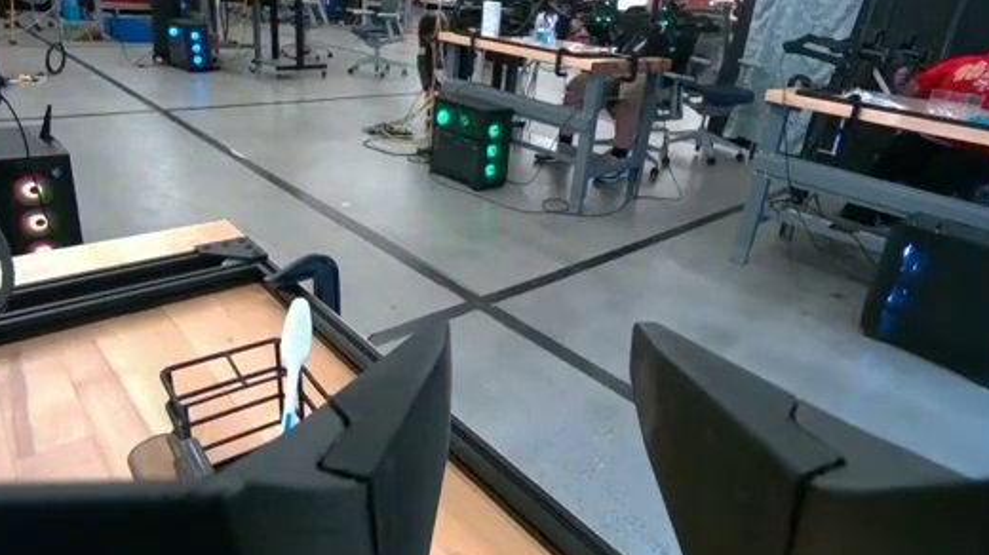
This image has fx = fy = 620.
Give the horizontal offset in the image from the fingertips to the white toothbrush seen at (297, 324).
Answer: 4.1in left
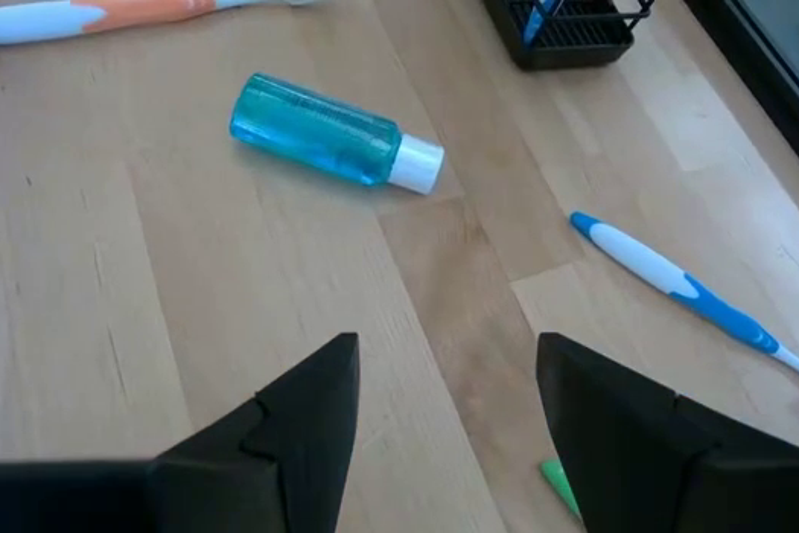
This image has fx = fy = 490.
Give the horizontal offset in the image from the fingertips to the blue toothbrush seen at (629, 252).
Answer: 3.8in right
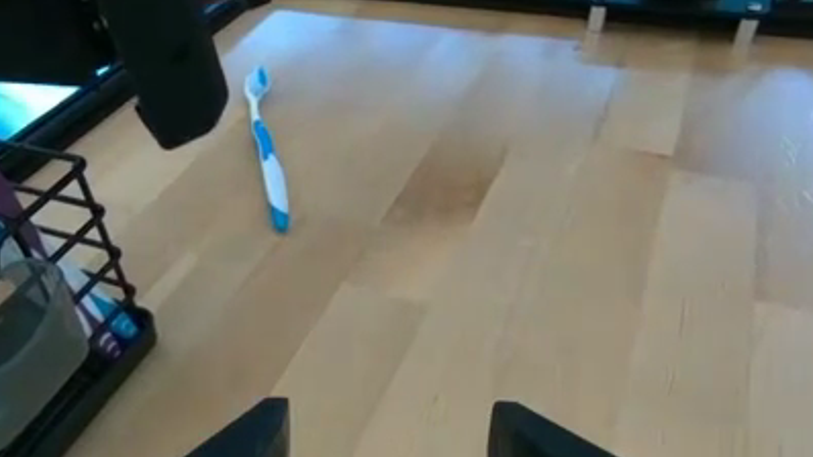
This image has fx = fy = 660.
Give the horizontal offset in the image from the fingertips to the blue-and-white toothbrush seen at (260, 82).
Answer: 2.4in left
